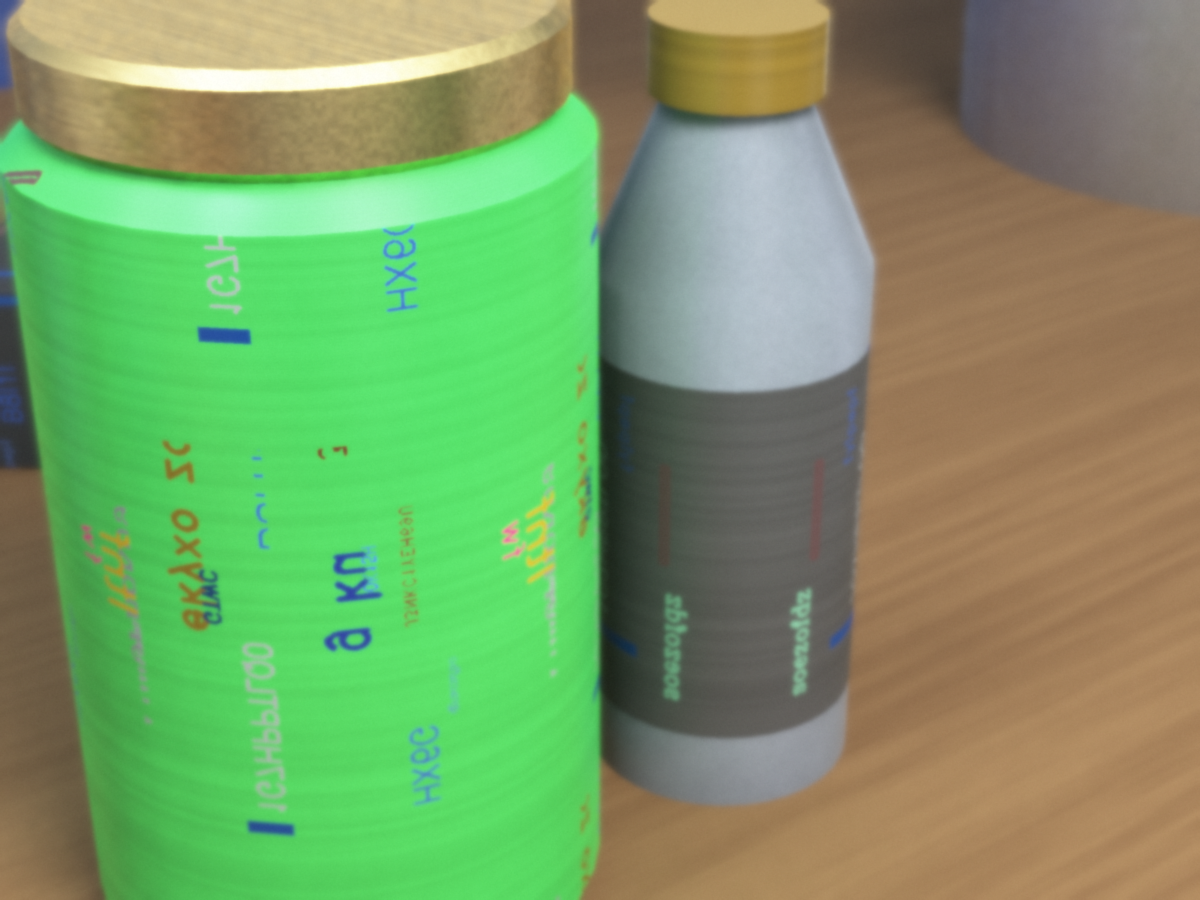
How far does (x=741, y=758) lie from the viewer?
363 millimetres

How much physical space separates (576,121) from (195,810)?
0.384ft

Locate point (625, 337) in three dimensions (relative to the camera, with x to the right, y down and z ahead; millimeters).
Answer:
(4, -19, 335)

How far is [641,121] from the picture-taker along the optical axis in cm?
74.0

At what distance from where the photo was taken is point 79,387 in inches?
10.84

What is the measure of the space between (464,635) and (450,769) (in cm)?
2.3

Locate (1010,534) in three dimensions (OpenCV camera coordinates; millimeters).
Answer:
(94, 19, 459)

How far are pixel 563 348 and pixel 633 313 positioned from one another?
0.152ft

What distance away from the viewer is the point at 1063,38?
652 mm

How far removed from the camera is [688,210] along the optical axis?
32.4 cm

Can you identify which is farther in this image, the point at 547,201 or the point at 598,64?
the point at 598,64

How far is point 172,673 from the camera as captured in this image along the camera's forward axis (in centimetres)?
28.9

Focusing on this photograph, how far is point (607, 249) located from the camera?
33.7 centimetres

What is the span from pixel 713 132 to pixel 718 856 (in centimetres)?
12.8

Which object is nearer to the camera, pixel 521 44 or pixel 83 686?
pixel 521 44

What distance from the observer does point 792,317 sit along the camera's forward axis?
1.068 ft

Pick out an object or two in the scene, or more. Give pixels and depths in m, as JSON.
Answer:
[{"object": "jar", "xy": [318, 437], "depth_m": 0.268}]

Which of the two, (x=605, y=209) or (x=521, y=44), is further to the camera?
(x=605, y=209)
